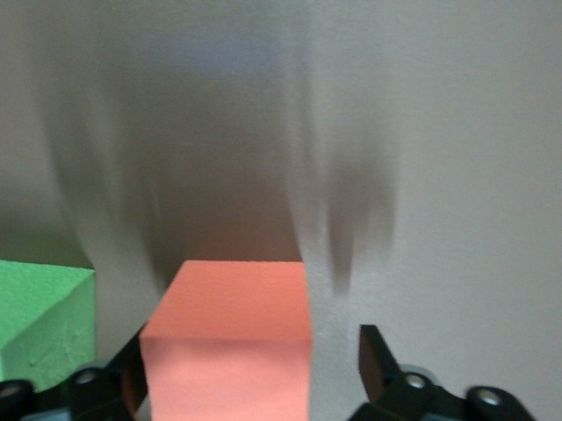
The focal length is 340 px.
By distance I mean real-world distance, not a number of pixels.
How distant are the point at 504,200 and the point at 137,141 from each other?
174 mm

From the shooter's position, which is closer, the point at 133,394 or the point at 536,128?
the point at 133,394

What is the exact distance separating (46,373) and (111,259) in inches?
2.14

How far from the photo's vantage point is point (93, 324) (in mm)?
179

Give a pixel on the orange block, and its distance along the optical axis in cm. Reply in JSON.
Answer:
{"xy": [228, 342], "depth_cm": 11.2}

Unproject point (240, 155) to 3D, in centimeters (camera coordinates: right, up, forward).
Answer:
(-2.0, 2.7, 15.5)

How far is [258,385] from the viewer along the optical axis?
0.383ft

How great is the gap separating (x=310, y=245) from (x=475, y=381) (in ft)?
0.419

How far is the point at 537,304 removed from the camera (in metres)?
0.178

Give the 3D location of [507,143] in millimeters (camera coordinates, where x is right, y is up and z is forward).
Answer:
(102, 32, 154)

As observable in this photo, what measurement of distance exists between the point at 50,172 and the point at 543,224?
0.778 feet

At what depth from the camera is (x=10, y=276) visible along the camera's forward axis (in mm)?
158

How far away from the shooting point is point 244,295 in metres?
0.139

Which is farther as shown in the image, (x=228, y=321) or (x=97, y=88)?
(x=97, y=88)

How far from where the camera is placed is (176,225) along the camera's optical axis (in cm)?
16.5

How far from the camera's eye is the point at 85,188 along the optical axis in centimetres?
16.0

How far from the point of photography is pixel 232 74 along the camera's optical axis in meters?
0.145

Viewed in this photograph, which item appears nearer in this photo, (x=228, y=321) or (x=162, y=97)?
(x=228, y=321)
